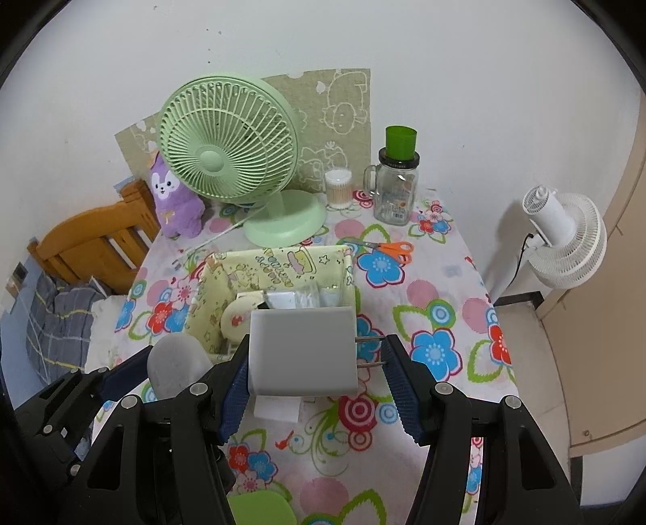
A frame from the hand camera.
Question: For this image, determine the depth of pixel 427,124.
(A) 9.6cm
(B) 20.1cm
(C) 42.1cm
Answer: C

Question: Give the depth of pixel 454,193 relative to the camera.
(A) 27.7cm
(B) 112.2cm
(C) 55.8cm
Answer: C

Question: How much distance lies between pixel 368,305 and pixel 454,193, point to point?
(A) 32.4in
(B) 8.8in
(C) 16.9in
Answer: C

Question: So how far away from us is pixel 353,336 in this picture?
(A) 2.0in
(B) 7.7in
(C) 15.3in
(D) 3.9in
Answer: D

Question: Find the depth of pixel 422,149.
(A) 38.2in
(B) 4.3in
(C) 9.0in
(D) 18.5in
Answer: D

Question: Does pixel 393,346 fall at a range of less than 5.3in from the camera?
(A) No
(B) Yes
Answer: B

